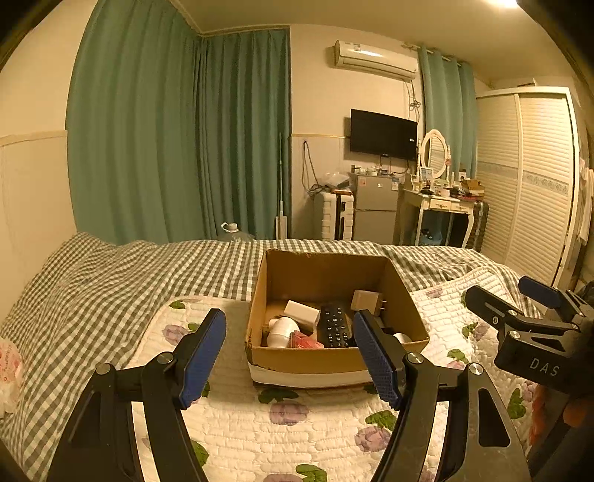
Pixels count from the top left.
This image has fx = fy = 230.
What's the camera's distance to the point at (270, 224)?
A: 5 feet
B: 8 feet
B
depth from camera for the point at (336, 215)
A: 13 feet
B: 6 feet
B
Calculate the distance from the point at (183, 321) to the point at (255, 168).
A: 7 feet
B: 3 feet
A
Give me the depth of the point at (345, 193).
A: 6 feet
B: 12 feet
A
